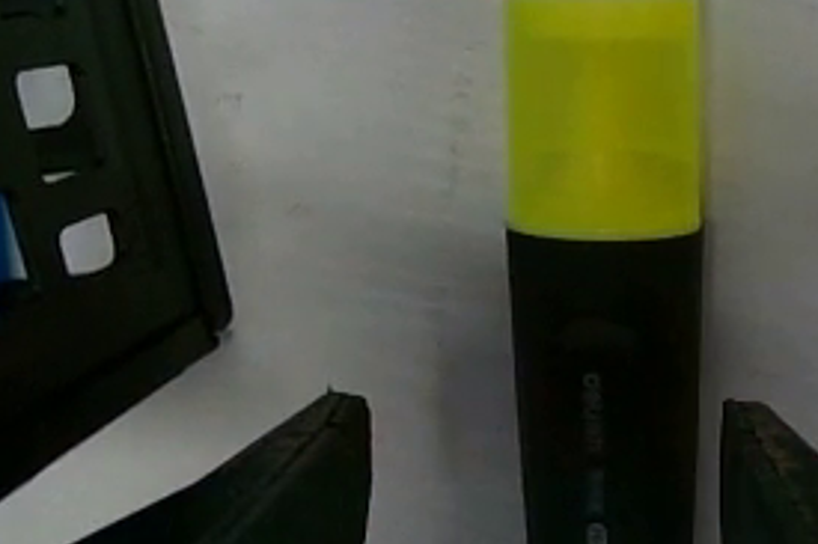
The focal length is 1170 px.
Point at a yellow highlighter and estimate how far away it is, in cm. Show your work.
Location: (605, 373)
Opposite edges: (513, 335), (700, 335)
Span in the image = 700 − 513 = 187 px
True span ≈ 2.6 cm
Distance from the camera = focal length × true span ÷ span in the image = 1170 × 2.6 ÷ 187 = 16.3 cm
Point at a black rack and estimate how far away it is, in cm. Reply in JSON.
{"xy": [144, 46], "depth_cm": 17.1}
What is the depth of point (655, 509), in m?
0.17
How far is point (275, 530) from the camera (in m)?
0.10
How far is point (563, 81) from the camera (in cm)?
15.1
